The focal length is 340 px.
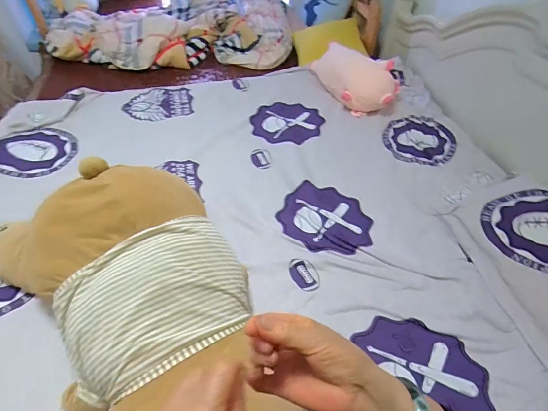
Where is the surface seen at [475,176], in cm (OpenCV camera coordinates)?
(78.7, -11.4, 132.7)

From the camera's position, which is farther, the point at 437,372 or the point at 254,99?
the point at 254,99

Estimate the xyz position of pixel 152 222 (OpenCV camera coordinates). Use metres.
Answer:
(-0.323, 0.044, 0.901)

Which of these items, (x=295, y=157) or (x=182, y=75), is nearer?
(x=295, y=157)

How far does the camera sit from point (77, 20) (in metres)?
2.15

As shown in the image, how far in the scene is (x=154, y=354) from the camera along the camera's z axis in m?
0.71

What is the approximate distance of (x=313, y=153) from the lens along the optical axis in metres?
1.45

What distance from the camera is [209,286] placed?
0.82 m

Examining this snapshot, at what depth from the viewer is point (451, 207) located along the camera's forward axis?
121.0 centimetres

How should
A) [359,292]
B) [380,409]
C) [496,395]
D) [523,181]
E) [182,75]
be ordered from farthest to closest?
1. [182,75]
2. [523,181]
3. [359,292]
4. [496,395]
5. [380,409]

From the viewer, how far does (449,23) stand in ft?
5.17

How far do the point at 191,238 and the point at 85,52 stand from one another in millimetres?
1772

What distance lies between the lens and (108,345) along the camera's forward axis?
2.338ft

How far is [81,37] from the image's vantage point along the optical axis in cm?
201.0

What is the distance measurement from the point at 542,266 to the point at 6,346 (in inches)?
57.79

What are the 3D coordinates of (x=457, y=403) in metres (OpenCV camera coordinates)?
(0.449, 0.486, 0.834)

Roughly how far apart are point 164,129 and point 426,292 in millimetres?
1261

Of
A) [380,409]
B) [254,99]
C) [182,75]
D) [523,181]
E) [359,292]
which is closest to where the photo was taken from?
[380,409]

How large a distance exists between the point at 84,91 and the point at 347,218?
1.41 meters

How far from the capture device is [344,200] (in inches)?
49.63

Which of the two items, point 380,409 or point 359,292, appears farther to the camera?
point 359,292

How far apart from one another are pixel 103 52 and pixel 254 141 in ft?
3.79

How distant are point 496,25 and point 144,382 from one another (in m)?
1.68
